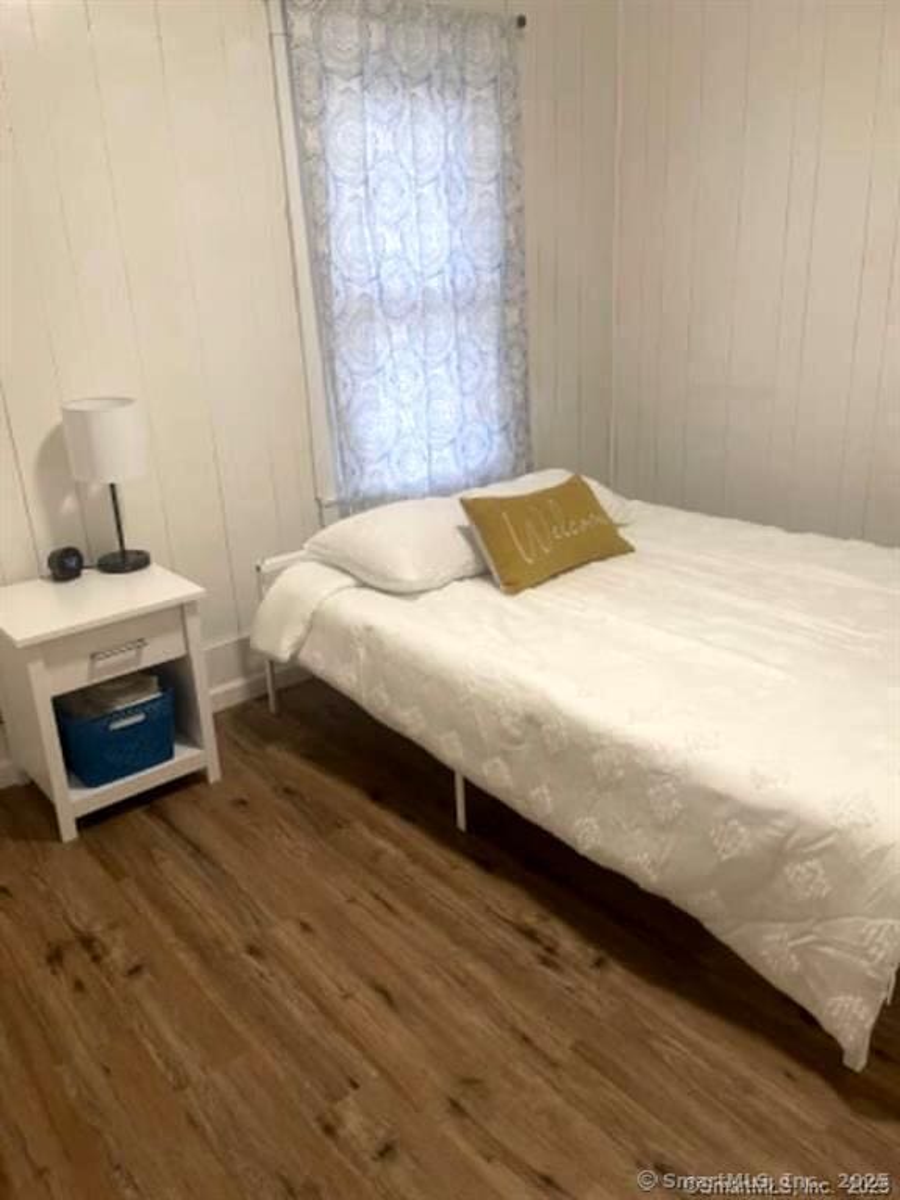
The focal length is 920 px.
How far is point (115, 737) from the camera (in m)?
2.477
